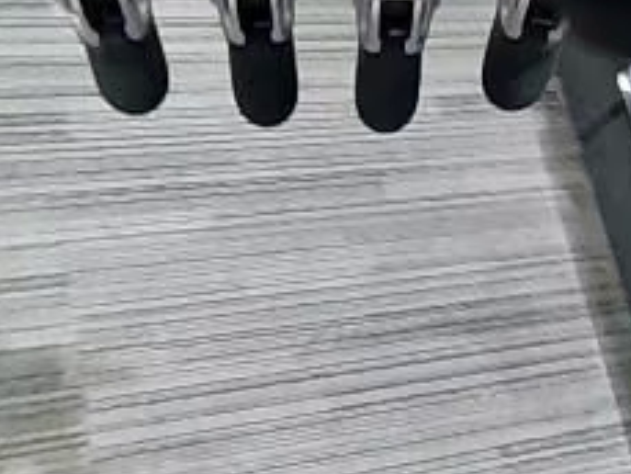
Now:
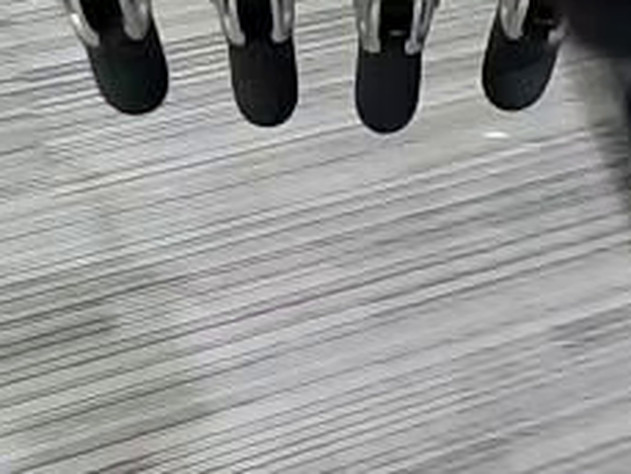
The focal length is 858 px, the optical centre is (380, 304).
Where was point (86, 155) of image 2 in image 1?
out of view
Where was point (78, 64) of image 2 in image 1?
out of view
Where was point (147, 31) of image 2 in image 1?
on the gripper
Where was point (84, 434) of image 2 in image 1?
[10, 82]
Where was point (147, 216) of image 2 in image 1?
out of view
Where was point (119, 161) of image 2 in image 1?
out of view
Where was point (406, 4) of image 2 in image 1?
on the gripper
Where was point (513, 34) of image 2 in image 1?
on the gripper
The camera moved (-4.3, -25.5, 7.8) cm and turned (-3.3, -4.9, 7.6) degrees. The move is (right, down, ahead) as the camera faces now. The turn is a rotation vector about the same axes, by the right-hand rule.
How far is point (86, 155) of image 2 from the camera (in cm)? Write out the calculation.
In image 1: out of view, so can't triangulate
Depth by eye ~ 63.1 cm
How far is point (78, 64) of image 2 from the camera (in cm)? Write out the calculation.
In image 1: out of view, so can't triangulate
Depth by eye ~ 65.0 cm
